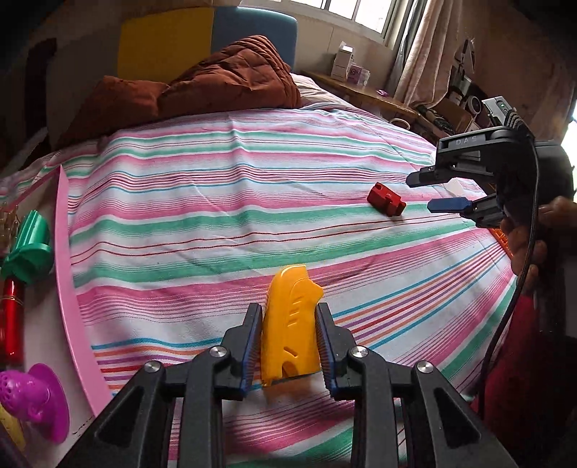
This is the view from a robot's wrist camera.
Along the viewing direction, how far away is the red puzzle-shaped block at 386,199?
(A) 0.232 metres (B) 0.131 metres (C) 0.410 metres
A
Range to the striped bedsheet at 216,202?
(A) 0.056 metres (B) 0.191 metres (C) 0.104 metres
B
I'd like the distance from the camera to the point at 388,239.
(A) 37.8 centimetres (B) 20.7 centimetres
B
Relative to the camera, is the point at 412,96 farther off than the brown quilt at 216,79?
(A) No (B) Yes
B
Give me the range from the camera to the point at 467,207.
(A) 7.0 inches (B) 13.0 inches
A
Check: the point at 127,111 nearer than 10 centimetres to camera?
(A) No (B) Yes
A
